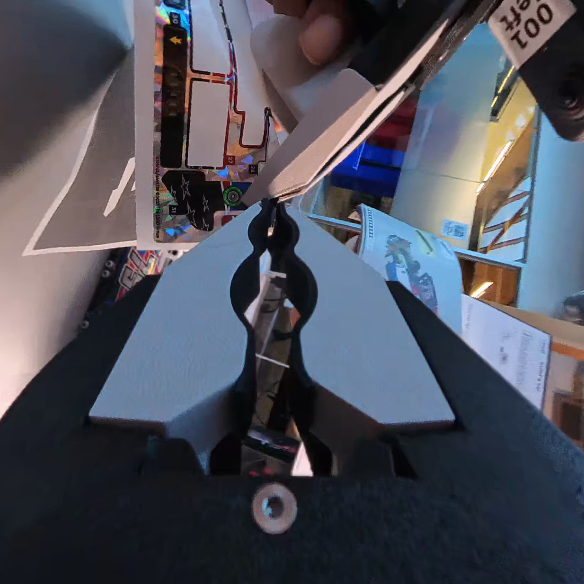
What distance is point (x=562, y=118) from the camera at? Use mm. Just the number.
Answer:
178
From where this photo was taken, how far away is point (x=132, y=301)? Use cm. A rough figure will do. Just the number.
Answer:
9
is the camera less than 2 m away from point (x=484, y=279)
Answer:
No
